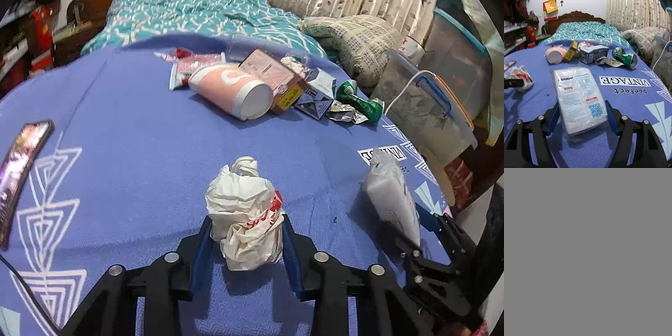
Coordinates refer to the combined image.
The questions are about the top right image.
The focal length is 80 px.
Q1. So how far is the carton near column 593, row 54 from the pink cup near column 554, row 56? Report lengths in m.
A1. 0.130 meters or so.

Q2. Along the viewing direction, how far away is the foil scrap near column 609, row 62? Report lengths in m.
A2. It's 0.250 meters away.

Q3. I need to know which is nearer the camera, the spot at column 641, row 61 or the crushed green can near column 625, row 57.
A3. The crushed green can near column 625, row 57 is nearer the lens.

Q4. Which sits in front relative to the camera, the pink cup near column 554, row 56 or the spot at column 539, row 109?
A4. It's the spot at column 539, row 109.

